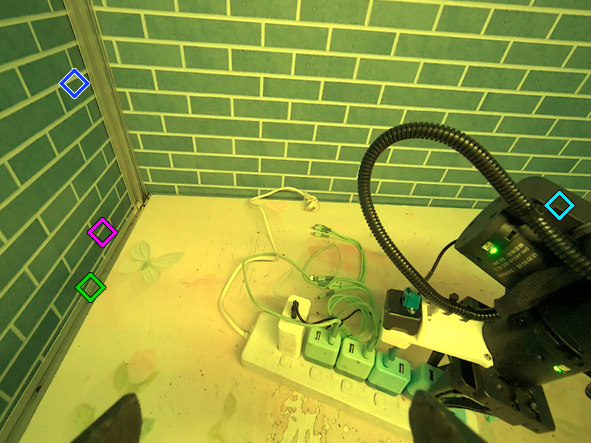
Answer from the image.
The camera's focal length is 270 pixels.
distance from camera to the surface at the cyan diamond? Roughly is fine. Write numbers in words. twenty centimetres
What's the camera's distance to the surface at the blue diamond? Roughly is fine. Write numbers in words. forty-seven centimetres
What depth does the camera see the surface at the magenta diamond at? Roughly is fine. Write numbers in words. fifty-five centimetres
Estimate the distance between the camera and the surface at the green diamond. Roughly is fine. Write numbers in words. forty-nine centimetres
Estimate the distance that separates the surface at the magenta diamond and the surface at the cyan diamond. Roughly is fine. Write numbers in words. sixty-nine centimetres
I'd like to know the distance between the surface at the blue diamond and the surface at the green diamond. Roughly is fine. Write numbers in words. thirty-five centimetres
